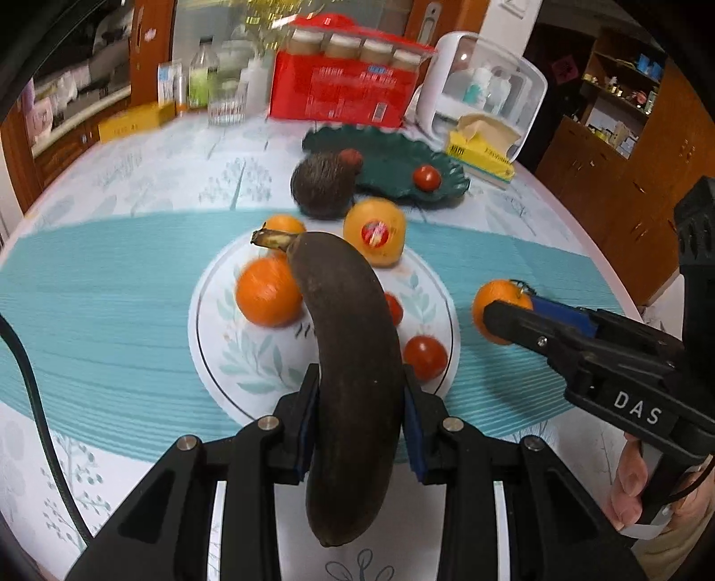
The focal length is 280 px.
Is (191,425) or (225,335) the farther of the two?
(225,335)

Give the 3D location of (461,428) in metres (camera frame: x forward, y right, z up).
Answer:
(0.074, 0.032, -0.039)

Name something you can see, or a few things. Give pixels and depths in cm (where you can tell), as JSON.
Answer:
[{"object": "dark brown banana", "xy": [353, 358], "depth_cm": 9.9}, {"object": "white round mat", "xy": [250, 358], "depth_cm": 16.2}, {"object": "black cable", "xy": [31, 380]}]

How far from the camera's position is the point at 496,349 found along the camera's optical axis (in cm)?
20.4

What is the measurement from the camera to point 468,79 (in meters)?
0.457

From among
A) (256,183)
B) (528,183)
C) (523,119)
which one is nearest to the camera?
(256,183)

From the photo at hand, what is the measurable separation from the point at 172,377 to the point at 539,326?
0.206 metres

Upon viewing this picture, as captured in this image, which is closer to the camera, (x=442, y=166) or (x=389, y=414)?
(x=389, y=414)

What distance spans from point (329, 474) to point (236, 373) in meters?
0.095

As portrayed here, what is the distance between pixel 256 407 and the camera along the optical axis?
0.472 feet

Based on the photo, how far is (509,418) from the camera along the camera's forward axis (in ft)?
0.550

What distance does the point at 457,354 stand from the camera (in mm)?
195

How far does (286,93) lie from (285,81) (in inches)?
1.03

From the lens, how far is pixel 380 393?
0.095 m

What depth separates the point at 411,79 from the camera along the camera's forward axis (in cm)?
41.1

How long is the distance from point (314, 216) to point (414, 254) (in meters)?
0.101

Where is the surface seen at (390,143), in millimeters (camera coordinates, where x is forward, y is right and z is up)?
(411, 59, 273)

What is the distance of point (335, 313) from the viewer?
0.358 feet
